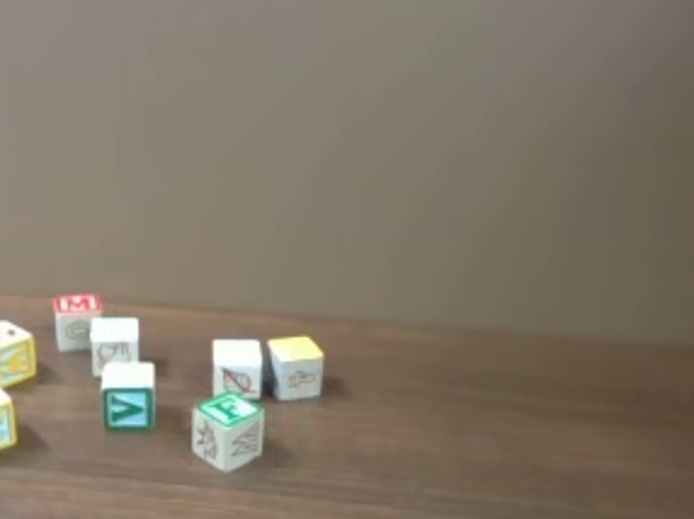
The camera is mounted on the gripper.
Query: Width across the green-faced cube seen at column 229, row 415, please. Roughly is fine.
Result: 4 cm
